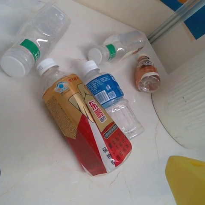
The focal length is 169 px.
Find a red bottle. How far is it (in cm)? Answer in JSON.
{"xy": [85, 128], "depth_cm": 21.5}
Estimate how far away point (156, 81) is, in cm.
41.9
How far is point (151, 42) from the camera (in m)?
0.77
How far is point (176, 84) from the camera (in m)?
0.42
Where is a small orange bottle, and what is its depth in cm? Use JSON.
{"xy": [146, 77], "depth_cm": 41.7}
